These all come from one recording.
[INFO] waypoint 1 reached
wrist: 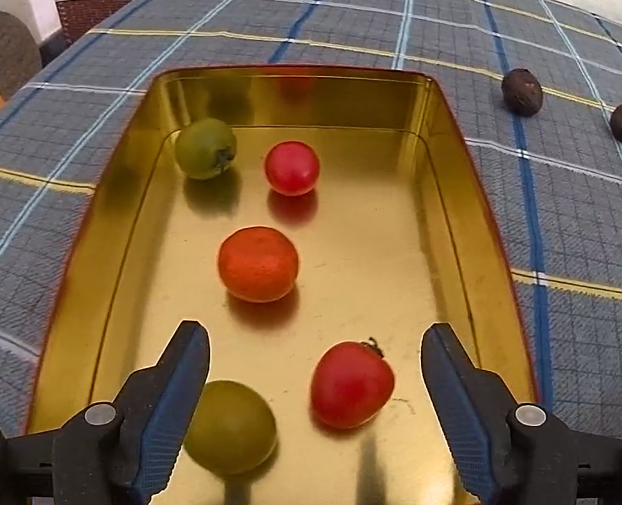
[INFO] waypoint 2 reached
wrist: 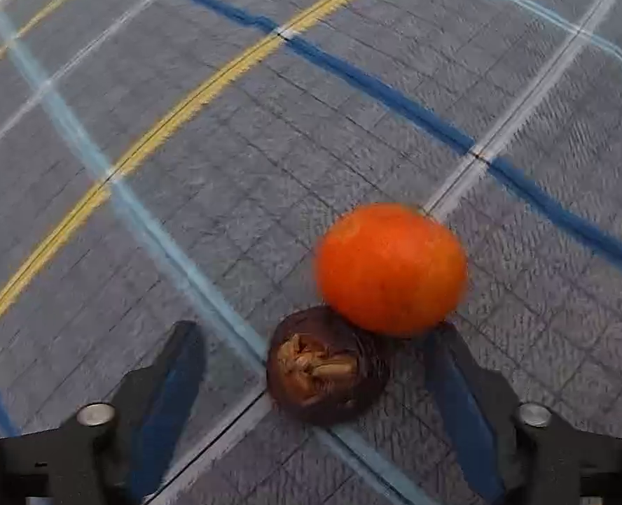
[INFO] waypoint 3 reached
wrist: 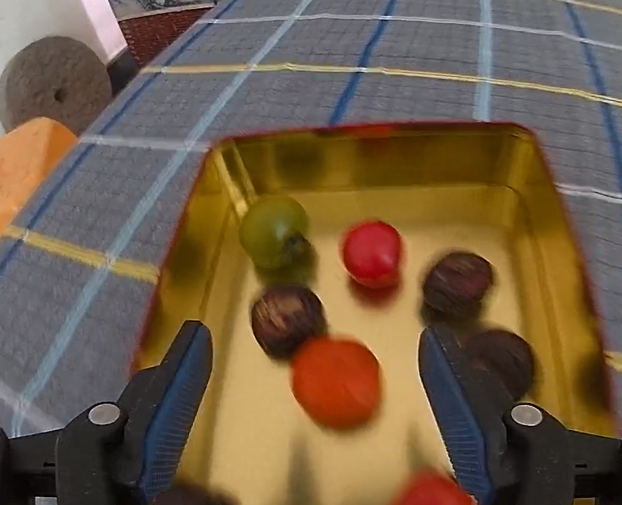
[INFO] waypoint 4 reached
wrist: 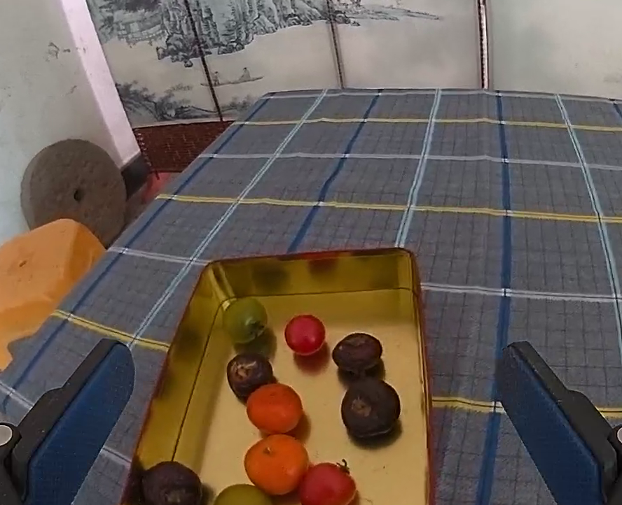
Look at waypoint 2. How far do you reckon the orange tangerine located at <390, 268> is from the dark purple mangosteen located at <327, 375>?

3.1 centimetres.

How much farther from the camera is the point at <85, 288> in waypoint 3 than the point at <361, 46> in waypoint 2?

7.3 centimetres.

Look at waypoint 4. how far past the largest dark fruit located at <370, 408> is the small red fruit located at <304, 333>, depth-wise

5.7 centimetres.

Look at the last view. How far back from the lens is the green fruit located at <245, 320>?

33.0 centimetres.

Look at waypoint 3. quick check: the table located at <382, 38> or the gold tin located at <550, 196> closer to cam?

The gold tin.

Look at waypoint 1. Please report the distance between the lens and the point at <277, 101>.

25.9 centimetres.

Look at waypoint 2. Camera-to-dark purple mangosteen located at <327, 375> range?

10.5 centimetres.

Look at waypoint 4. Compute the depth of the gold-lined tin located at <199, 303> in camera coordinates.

33.9 centimetres.

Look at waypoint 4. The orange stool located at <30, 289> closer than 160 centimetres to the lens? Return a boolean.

True

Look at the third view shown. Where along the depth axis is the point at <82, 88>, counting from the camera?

132.9 centimetres.

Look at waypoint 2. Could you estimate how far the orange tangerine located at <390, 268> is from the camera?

9.8 centimetres.

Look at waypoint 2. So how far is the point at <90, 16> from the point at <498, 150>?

26.0 centimetres.

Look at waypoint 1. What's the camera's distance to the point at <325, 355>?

16.4 centimetres.

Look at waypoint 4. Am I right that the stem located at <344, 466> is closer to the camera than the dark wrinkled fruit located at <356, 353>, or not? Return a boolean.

True

